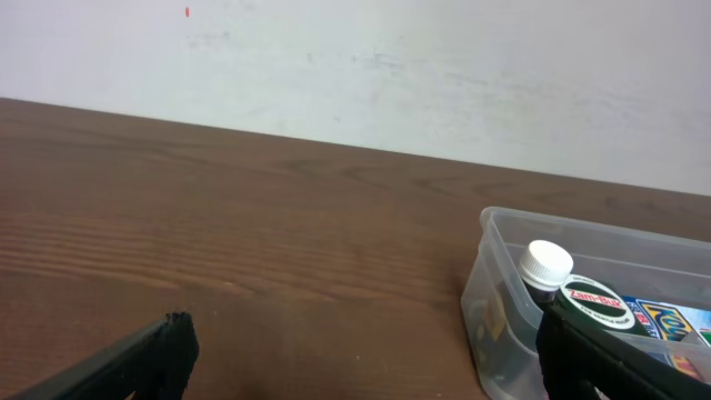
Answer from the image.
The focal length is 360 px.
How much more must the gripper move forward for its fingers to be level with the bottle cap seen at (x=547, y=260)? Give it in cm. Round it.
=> 12 cm
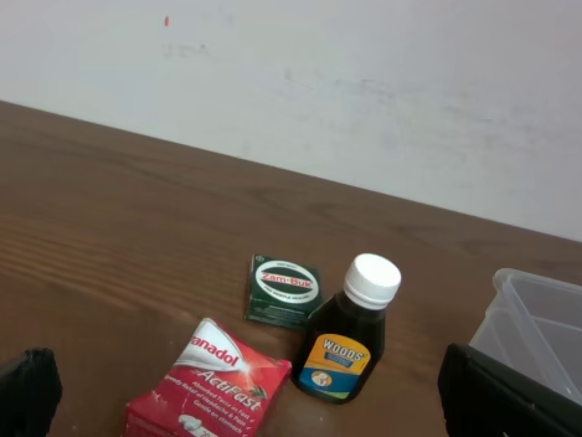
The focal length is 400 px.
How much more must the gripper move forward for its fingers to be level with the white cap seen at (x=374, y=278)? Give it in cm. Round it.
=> 12 cm
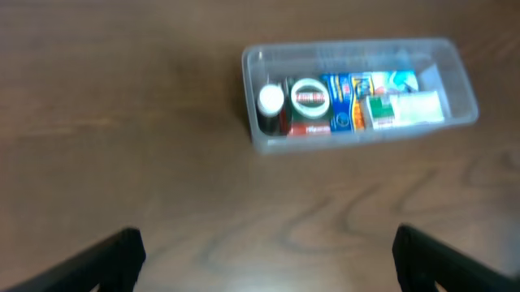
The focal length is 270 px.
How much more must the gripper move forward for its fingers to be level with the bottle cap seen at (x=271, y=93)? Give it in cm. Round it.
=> 23 cm
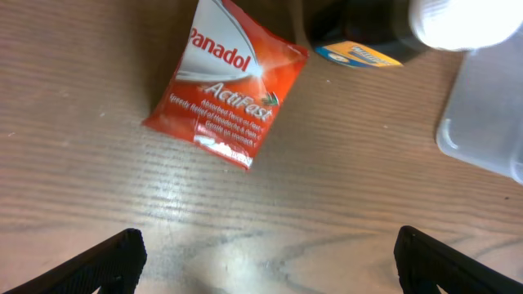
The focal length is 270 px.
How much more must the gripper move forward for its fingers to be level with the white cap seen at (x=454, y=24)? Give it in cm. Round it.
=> 3 cm
